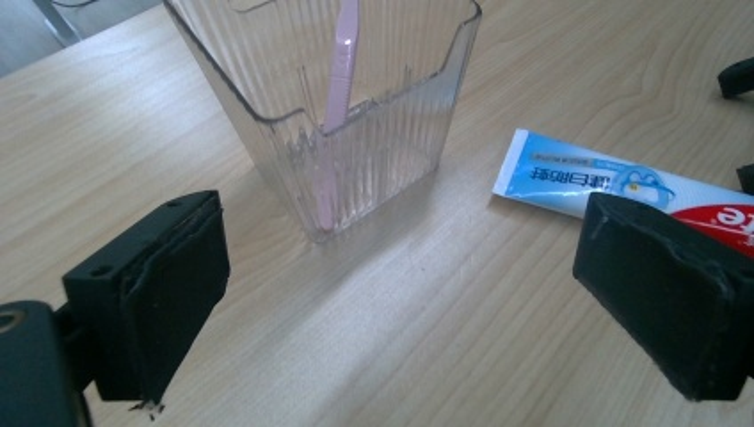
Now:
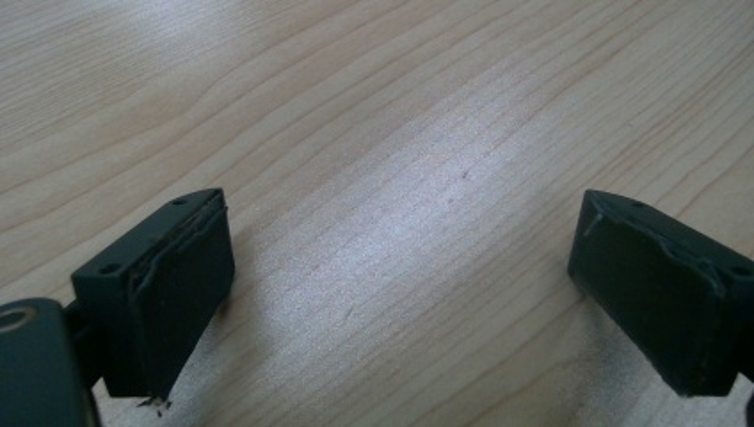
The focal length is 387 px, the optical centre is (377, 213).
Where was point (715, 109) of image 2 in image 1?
out of view
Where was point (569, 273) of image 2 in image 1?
on the gripper
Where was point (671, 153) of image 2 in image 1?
out of view
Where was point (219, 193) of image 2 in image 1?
on the gripper
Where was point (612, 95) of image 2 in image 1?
out of view
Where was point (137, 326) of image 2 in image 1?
on the gripper
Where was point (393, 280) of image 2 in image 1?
out of view
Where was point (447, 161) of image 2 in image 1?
out of view
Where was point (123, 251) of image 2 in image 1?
on the gripper
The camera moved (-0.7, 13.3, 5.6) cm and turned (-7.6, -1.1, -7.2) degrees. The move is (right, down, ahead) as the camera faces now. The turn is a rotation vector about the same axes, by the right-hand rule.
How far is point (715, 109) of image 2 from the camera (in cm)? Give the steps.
Match in image 1: out of view, so can't triangulate
Estimated depth ≈ 12.7 cm
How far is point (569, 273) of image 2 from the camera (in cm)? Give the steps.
Match in image 1: it moves with the camera, so can't triangulate
Estimated depth ≈ 10.2 cm
